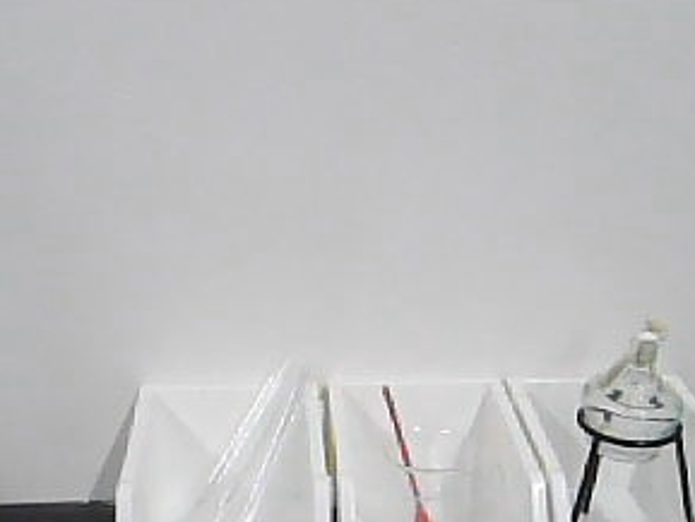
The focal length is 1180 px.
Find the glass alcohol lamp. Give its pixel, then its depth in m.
(633, 390), 0.916 m
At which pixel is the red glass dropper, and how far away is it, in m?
(424, 520), 0.988 m
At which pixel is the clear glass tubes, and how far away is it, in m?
(234, 458), 1.027 m
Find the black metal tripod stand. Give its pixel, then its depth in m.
(585, 489), 1.056 m
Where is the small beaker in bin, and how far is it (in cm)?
(429, 496), 101.2 cm
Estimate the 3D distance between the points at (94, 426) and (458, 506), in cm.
32.5
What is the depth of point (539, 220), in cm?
98.6
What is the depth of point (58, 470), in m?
1.05
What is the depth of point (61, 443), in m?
1.04
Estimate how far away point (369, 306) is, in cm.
101.3
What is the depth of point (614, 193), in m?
0.98
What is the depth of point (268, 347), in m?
1.02
